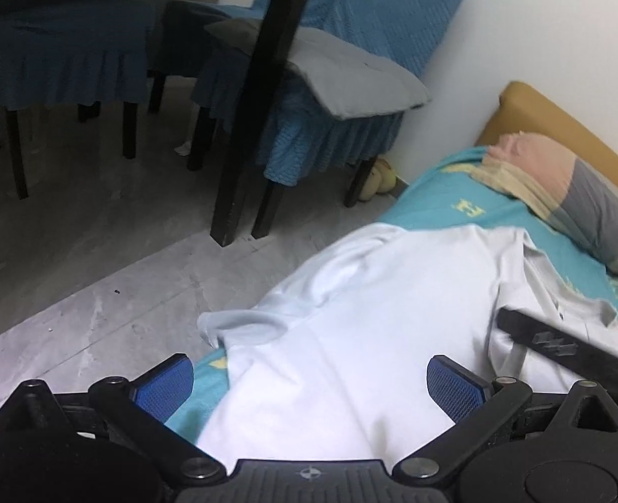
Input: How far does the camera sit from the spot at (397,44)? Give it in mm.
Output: 855
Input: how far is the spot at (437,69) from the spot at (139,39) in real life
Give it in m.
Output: 0.844
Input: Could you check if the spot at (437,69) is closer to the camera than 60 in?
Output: Yes
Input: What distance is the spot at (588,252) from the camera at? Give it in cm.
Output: 55.3
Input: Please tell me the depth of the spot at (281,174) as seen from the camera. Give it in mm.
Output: 789
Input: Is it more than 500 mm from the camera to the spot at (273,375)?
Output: No
